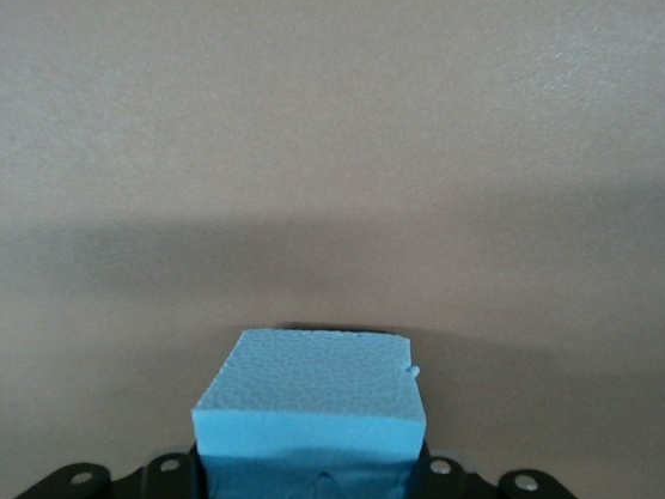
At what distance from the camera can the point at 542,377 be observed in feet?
0.532

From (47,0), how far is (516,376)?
8.15 inches

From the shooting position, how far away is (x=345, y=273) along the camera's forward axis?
16.5 centimetres

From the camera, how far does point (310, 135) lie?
158 mm

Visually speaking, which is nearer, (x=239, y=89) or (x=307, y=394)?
(x=307, y=394)

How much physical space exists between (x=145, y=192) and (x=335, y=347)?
3.44 inches

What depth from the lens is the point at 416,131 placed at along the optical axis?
0.504 ft

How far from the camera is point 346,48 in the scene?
0.499 ft

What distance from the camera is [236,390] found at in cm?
12.6

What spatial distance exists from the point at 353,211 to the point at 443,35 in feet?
0.205

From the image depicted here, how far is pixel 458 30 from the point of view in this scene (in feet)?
0.482

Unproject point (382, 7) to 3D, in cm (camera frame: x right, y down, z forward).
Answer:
(1.6, -7.6, 14.9)

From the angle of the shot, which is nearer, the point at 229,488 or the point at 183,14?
the point at 229,488

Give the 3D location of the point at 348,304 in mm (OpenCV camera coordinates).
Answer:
(6, 20, 166)

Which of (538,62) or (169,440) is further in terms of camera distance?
(169,440)

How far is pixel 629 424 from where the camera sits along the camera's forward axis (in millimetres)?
161

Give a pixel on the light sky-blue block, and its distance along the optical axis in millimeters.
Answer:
(307,395), 125 millimeters

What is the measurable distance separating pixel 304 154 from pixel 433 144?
1.71 inches
